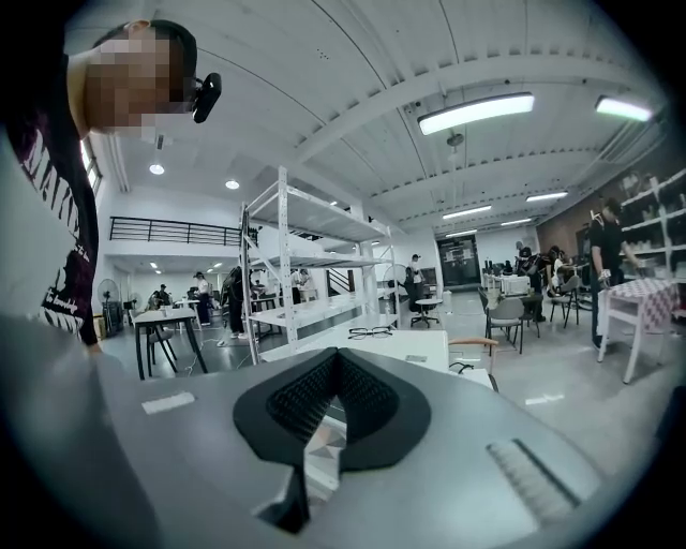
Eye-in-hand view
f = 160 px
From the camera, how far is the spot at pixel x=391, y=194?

3.08 m

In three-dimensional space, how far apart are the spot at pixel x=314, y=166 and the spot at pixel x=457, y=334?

3.60 m

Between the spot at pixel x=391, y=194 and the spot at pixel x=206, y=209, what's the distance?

6.46 m

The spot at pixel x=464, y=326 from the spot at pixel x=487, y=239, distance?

3.22 m

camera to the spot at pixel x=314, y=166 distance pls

1.96 m

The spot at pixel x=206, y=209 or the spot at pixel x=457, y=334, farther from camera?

the spot at pixel x=206, y=209

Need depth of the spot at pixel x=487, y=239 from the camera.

4.02 m

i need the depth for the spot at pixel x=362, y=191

3.03 m

